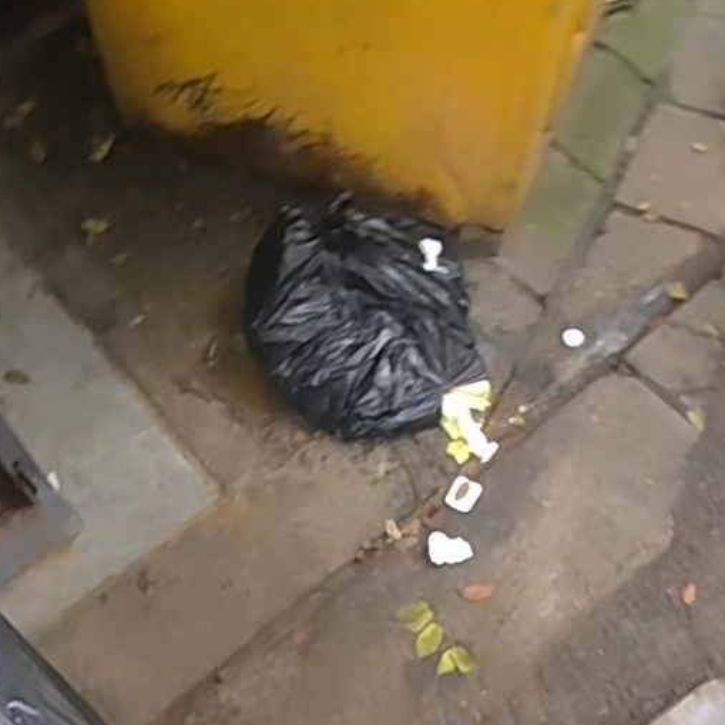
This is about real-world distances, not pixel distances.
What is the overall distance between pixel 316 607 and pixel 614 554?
460mm

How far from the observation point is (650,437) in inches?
55.99

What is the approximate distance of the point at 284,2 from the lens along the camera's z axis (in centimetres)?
132.5

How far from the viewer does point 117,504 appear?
4.282 feet

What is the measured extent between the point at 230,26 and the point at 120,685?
1018 mm

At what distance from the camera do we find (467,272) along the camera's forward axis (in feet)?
4.998

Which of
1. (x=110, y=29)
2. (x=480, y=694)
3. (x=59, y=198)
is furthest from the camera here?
(x=59, y=198)

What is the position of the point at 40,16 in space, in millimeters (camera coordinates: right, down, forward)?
(-679, -729, 1842)

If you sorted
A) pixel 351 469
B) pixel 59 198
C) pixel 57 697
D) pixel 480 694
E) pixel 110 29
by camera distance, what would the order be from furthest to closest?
1. pixel 59 198
2. pixel 110 29
3. pixel 351 469
4. pixel 480 694
5. pixel 57 697

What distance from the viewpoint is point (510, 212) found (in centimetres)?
148.7

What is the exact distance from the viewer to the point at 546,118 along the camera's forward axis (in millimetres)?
1419

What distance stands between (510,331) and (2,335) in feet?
2.902

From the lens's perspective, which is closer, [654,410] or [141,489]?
[141,489]

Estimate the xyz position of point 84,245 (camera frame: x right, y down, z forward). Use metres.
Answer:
(-0.514, -0.216, 1.608)

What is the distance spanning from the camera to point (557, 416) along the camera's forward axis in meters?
1.453

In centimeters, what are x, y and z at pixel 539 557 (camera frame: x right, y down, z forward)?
(27.0, 29.9, 132.6)

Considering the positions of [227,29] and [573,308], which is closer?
[227,29]

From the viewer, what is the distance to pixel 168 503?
130.7 centimetres

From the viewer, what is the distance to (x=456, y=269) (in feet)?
4.903

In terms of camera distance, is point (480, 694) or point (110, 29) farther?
point (110, 29)

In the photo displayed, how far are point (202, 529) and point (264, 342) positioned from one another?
309 millimetres

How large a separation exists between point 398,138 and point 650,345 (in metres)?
0.568

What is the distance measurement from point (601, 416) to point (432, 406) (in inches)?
11.65
